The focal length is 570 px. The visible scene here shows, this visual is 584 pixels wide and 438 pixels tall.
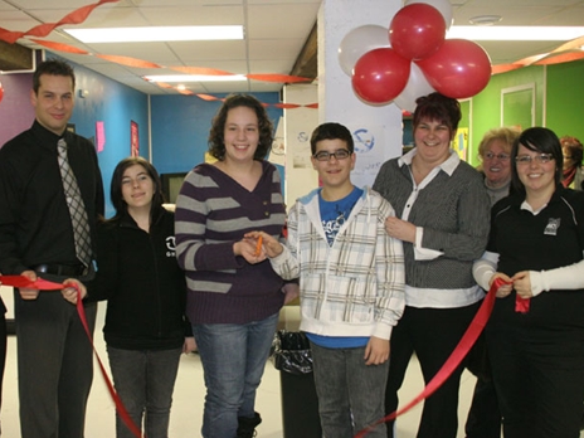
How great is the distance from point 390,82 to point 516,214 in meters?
0.82

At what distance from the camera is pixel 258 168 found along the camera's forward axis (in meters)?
2.27

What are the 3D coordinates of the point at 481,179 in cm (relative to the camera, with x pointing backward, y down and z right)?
(-230, -16, 74)

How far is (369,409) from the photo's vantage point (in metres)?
2.14

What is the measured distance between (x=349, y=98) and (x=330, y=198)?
1096 mm

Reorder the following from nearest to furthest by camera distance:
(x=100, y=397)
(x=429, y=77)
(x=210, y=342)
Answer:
(x=210, y=342) < (x=429, y=77) < (x=100, y=397)

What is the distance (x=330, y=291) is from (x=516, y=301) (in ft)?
2.26

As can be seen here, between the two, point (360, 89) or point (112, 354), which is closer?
point (112, 354)

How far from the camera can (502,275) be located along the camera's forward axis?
215 centimetres

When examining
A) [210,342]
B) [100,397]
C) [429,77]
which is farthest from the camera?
[100,397]

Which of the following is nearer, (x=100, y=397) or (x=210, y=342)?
(x=210, y=342)

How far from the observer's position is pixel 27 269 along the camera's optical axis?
211 cm

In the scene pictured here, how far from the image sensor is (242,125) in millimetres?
2149

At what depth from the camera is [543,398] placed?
2.19 m

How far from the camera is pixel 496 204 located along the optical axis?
2364 mm

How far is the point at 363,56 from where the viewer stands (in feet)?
9.03

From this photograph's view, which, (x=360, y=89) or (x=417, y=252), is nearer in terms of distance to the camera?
(x=417, y=252)

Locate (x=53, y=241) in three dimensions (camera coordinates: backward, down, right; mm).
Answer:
(-2187, 86, -932)

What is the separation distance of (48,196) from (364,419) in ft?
4.82

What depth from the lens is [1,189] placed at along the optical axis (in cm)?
209

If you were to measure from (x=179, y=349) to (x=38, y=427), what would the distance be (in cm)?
62

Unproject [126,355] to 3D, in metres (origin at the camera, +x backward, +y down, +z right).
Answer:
(-2.22, 0.54, -0.65)

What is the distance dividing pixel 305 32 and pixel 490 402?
3926mm
